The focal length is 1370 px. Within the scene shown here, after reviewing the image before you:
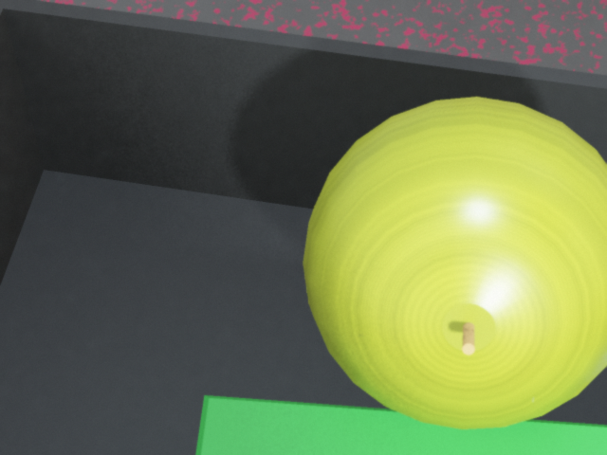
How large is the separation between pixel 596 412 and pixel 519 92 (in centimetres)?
9.3

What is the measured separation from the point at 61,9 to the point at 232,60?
4.9 centimetres

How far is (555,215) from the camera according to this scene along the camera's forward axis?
11.19 inches

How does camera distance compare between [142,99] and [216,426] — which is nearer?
[216,426]

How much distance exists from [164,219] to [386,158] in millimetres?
146

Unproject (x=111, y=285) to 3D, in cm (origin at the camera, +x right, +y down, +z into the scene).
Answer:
(-5.8, 1.8, 41.3)

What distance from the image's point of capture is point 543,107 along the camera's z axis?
372mm

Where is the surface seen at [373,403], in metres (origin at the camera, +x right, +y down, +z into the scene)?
(0.020, 0.050, 0.389)

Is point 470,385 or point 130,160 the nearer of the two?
point 470,385

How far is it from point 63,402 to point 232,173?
0.09 metres

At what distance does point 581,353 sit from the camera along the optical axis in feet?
0.96

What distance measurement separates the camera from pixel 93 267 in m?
0.42

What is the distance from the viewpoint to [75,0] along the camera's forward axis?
1596 millimetres

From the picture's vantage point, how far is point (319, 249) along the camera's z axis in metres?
0.30

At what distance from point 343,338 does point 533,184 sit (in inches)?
2.11

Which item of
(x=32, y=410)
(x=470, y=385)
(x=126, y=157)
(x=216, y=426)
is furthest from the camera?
(x=126, y=157)

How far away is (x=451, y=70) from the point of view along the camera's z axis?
1.205ft

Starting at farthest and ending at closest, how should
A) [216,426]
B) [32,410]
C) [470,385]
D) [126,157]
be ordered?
[126,157] > [32,410] > [216,426] > [470,385]

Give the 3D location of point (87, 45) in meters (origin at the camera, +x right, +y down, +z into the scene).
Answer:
(-0.061, -0.051, 0.386)

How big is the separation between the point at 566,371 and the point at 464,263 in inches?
1.37

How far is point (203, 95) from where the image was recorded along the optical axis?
1.294ft

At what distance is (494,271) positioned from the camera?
28.1cm

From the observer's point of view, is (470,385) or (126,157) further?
(126,157)
